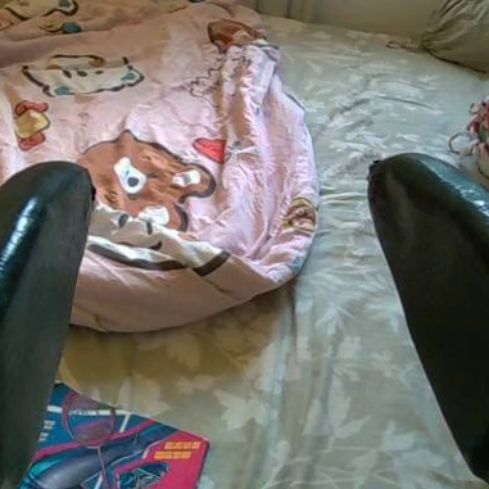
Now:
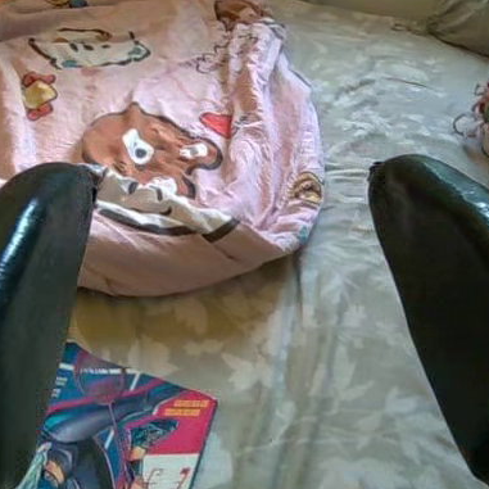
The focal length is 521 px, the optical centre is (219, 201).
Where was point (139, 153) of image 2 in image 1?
[131, 182]
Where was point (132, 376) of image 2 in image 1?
[122, 417]
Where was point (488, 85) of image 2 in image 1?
[483, 104]
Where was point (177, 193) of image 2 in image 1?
[169, 223]
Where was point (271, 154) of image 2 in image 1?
[264, 180]
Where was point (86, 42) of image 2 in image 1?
[80, 69]
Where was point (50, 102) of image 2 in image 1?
[43, 131]
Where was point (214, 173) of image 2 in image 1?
[207, 201]
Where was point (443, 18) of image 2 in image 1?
[437, 35]
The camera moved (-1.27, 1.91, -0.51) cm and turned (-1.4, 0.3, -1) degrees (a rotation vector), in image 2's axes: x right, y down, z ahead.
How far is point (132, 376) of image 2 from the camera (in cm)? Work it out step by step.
Same point in image 1: (122, 417)
Lens distortion: small
With the camera's turn undone = (122, 417) rotated by (1.4, -0.3, 1) degrees = (117, 401)
Shift in y = 401 − 376 = 25 px
Pixels from centre = 401 − 201 = 200 px
Depth = (focal length × move down − pixels from centre × move ahead) ÷ shift = (521 × 1.91 − 200 × (-0.51)) ÷ 25 = (995.11 − (-102)) ÷ 25 = 1097.11 ÷ 25 = 43.9 cm
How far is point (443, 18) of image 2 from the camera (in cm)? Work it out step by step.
Same point in image 1: (437, 35)
Lens distortion: small
With the camera's turn undone = (437, 35) rotated by (1.4, -0.3, 1) degrees = (439, 25)
Shift in y = 25 − 18 = 7 px, too small to triangulate
Estimated depth ≈ 122.8 cm
